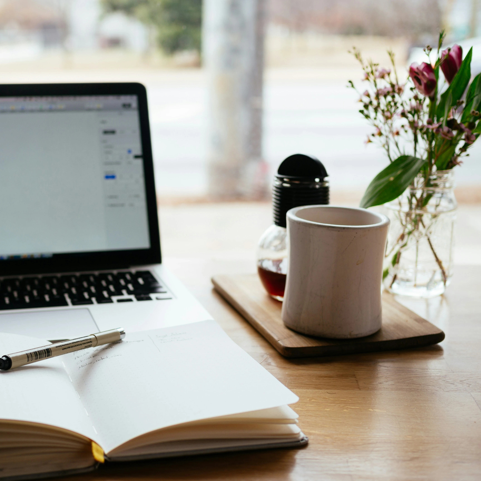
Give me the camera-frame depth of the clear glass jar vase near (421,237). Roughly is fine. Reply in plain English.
I'd say 766 mm.

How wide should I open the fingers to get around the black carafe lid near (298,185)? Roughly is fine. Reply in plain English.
Just about 54 mm.

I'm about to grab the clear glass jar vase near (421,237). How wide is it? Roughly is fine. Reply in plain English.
About 62 mm.

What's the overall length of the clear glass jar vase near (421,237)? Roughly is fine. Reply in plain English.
I'd say 117 mm.

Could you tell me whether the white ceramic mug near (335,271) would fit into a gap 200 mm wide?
yes

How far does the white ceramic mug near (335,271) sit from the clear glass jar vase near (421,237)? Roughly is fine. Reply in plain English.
Around 161 mm.

